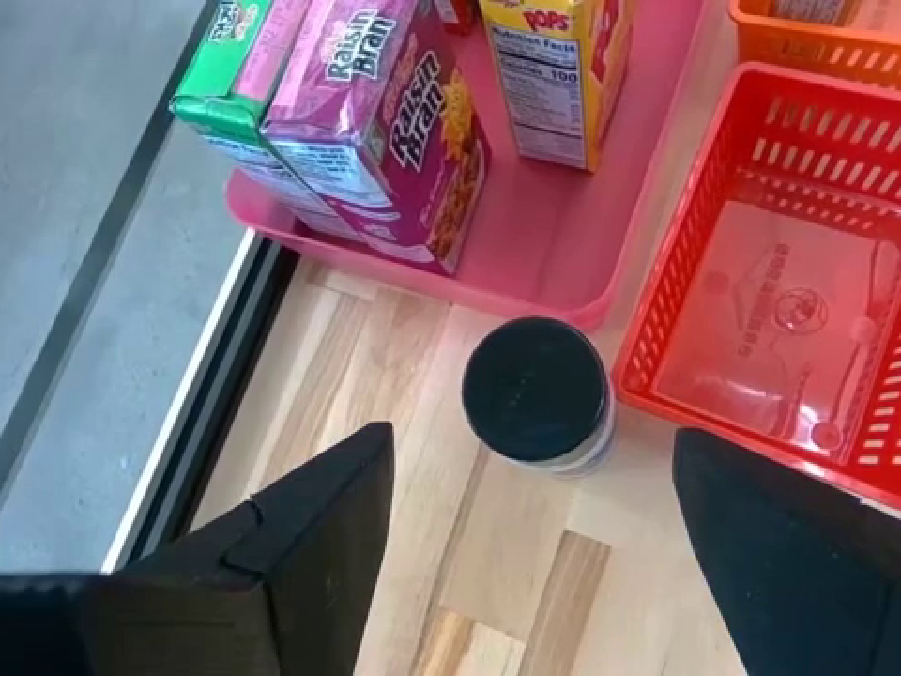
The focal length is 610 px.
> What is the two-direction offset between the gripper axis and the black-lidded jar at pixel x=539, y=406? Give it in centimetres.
Right: 0.7 cm, down: 2.4 cm
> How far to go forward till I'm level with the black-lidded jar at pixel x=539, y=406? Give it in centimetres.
6.9 cm
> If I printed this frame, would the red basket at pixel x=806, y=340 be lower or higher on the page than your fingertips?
Higher
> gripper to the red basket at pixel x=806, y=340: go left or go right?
Right
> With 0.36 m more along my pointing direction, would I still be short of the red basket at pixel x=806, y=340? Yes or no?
No
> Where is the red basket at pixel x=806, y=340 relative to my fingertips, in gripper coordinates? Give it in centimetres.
Right: 13.6 cm, down: 3.6 cm, forward: 16.1 cm
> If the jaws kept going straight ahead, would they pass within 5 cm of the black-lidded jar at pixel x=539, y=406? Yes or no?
Yes
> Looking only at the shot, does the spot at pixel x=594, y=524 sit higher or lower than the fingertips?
Lower
